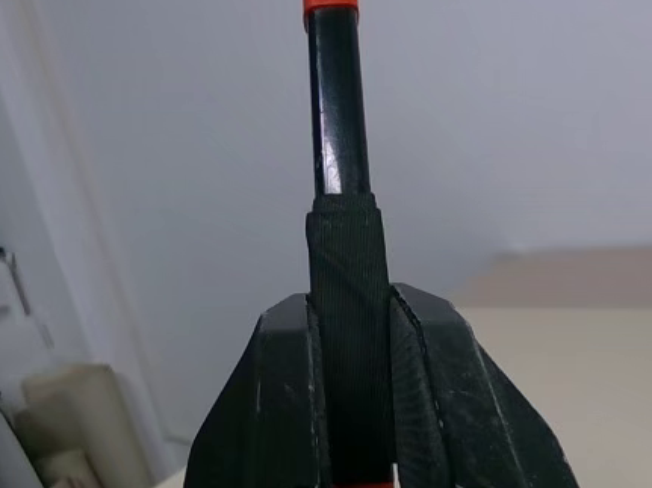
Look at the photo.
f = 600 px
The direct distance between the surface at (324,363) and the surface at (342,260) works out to 0.6 in.
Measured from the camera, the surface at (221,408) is 2.8 in away.
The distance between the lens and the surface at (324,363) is 3.5 in.
